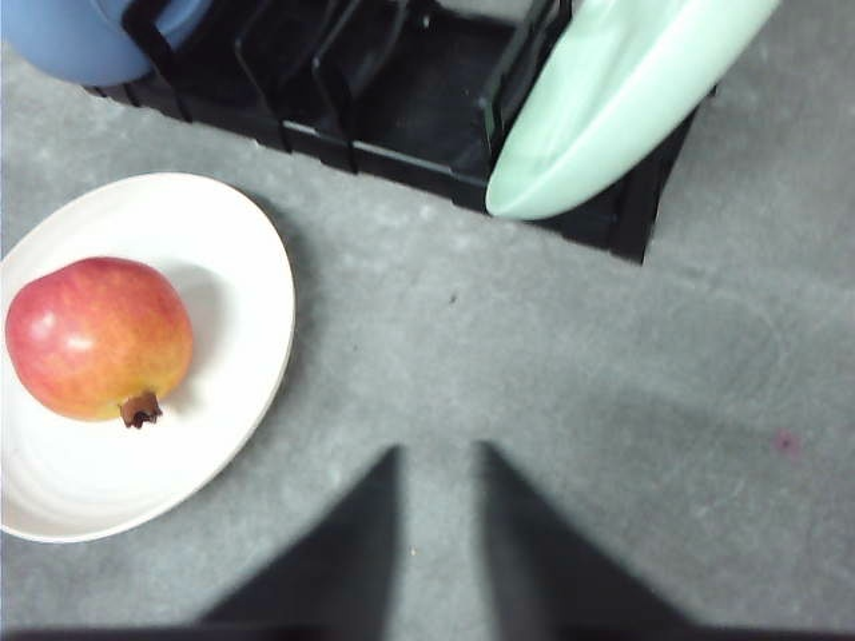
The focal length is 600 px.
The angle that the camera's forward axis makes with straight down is 27 degrees.
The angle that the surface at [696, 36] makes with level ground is 71 degrees.
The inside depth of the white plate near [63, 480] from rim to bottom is 27 mm.
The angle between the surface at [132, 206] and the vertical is 40 degrees.
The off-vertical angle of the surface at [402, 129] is 89 degrees.
